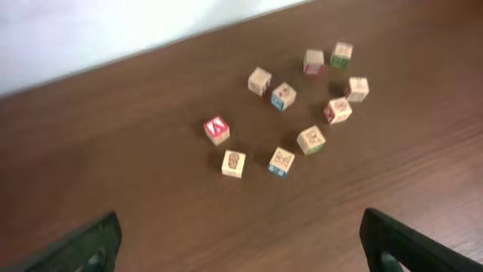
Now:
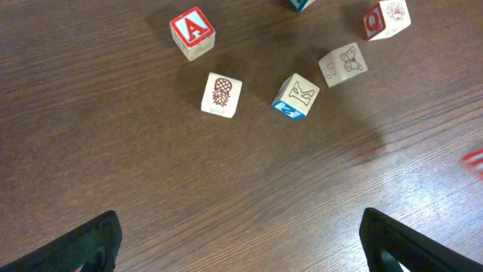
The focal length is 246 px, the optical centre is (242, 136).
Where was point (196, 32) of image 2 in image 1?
[218, 129]
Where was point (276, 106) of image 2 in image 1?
[269, 168]
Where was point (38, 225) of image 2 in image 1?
[125, 250]
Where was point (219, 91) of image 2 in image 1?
[231, 161]
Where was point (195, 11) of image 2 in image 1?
[217, 117]
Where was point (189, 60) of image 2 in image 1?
[215, 145]
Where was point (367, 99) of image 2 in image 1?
[334, 160]
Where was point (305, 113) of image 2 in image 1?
[286, 171]
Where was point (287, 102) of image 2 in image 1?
[274, 164]
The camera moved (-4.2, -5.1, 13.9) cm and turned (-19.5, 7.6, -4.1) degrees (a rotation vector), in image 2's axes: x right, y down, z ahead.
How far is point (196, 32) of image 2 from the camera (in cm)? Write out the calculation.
In image 1: (218, 129)
Lens distortion: small
Corrected for the turn = (218, 129) rotated by (19.5, -7.6, 4.1) degrees = (185, 36)
Shift in x = 185 − 196 = -11 px
Pixels from centre = 185 − 242 = -57 px
Depth = (focal length × move right − pixels from centre × move ahead) / shift = (246 × (-4.2) − (-57) × 13.9) / (-11) = (-1033.2 − (-792.3)) / (-11) = -240.9 / (-11) = 21.9 cm
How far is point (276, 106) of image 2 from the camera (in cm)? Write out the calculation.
In image 1: (269, 168)
Lens distortion: small
Corrected for the turn = (269, 168) rotated by (19.5, -7.6, 4.1) degrees = (237, 84)
Shift in x = 237 − 276 = -39 px
Pixels from centre = 237 − 242 = -5 px
Depth = (focal length × move right − pixels from centre × move ahead) / shift = (246 × (-4.2) − (-5) × 13.9) / (-39) = (-1033.2 − (-69.5)) / (-39) = -963.7 / (-39) = 24.7 cm
